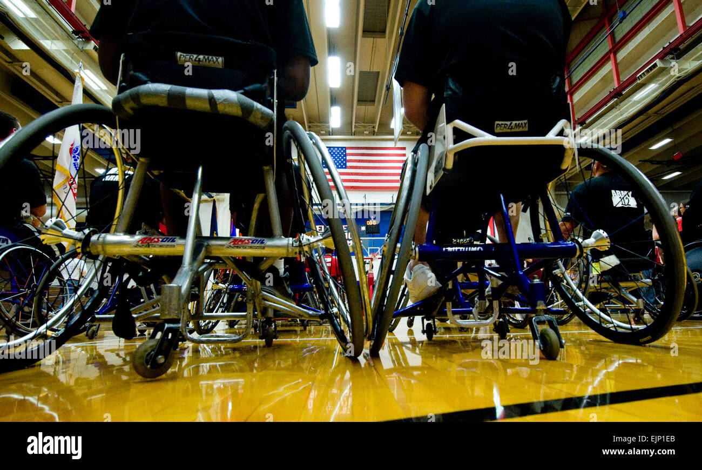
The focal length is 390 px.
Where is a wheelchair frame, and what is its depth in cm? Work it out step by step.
Pixel: (489, 250)
Opposite edges: (483, 326), (495, 136)
Size in the image = √((495 - 483)² + (326 - 136)²) = 190 px
Actual size ≈ 41.6 cm
Depth = focal length · actual size / size in the image = 390 · 41.6 / 190 = 85.4 cm
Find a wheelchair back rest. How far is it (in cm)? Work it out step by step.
Pixel: (198, 105)
Opposite edges: (128, 42), (267, 162)
Size in the image = √((267 - 128)² + (162 - 42)²) = 184 px
Actual size ≈ 33.6 cm
Depth = focal length · actual size / size in the image = 390 · 33.6 / 184 = 71.2 cm
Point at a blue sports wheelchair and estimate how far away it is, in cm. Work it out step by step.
Pixel: (538, 257)
Opposite edges: (399, 194), (683, 282)
Size in the image = √((683 - 399)² + (282 - 194)²) = 297 px
Actual size ≈ 69.0 cm
Depth = focal length · actual size / size in the image = 390 · 69.0 / 297 = 90.6 cm
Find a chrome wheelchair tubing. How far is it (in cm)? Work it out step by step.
Pixel: (209, 242)
Opposite edges: (89, 244), (321, 244)
Size in the image = 321 - 89 = 232 px
Actual size ≈ 42.5 cm
Depth = focal length · actual size / size in the image = 390 · 42.5 / 232 = 71.4 cm
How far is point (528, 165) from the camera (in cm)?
83.7
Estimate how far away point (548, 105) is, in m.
0.799
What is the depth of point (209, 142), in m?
0.739
